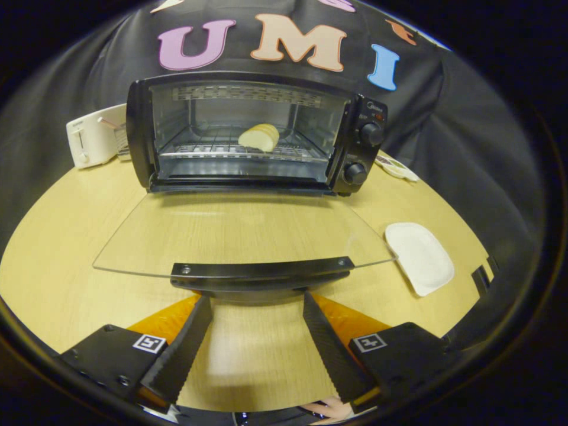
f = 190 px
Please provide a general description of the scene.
A toaster oven with its glass door open stands on a light wooden table, with a pale piece of food on the rack inside. A white plate lies to the right, and colourful letters are attached to the dark fabric behind. Two gripper fingers with orange parts are visible in the foreground.
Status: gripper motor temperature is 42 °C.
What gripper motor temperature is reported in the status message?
42 °C
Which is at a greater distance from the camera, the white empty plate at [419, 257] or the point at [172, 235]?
the white empty plate at [419, 257]
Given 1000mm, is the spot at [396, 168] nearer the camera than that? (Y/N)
Y
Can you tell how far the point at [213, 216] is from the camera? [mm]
243mm
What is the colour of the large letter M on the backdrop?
Peach or light orange
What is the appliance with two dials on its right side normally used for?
Toasting or baking food
